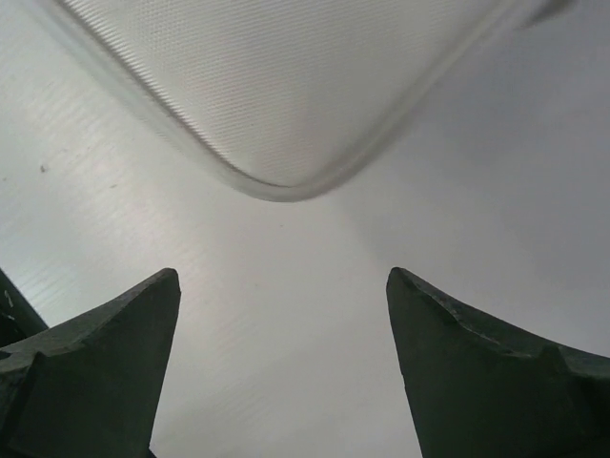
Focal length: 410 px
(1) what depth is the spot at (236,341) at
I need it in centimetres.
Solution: About 27.2 cm
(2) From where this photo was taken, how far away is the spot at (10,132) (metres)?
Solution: About 0.246 m
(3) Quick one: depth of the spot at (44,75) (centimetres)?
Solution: About 23.9 cm
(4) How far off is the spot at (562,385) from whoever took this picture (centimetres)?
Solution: About 5.8 cm
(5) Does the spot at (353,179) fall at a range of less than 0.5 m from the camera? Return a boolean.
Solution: True
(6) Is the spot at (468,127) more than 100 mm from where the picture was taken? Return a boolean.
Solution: True
